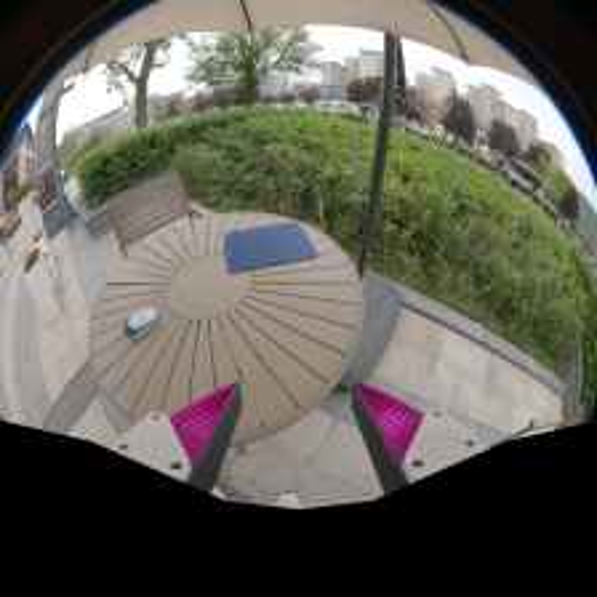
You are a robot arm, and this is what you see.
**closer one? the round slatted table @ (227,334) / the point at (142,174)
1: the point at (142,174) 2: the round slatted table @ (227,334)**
2

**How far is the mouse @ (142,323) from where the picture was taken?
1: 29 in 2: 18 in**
2

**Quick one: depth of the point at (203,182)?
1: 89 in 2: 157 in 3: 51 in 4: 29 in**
1

